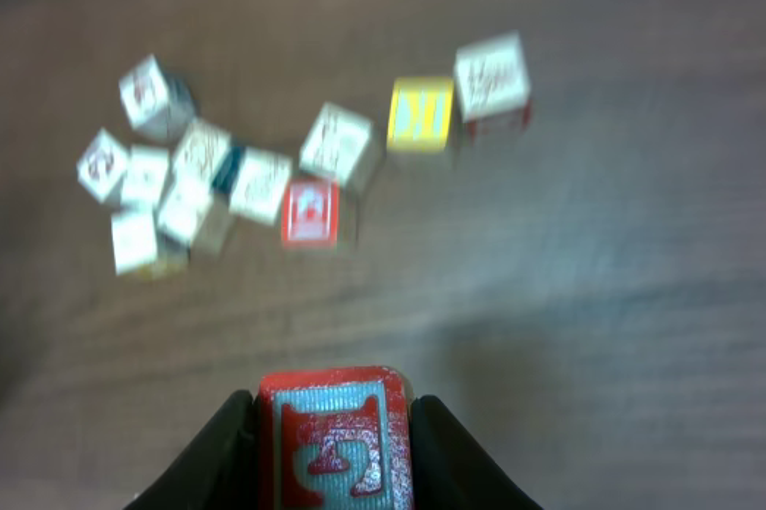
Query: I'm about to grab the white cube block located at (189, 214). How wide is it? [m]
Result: roughly 0.038 m
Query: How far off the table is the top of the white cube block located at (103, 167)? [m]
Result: roughly 0.031 m
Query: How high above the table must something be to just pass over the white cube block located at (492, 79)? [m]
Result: roughly 0.029 m
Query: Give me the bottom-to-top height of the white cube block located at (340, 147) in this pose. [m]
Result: roughly 0.030 m
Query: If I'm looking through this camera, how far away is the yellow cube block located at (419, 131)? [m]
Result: roughly 0.225 m
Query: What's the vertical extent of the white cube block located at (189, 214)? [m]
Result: roughly 0.030 m
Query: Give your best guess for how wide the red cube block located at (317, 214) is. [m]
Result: roughly 0.036 m
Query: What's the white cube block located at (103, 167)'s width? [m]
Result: roughly 0.035 m
